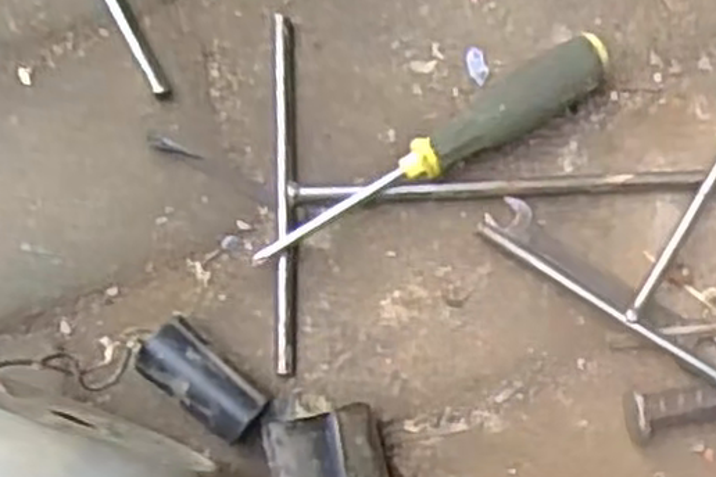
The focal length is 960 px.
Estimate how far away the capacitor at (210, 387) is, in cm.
46.5
